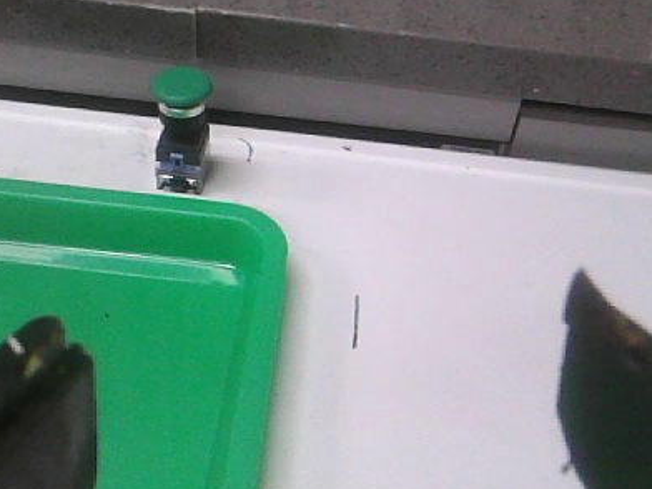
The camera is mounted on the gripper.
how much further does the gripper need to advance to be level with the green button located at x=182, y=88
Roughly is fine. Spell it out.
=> Three hundred eighty millimetres.
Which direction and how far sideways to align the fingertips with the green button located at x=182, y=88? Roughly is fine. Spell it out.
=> Eighty millimetres left.
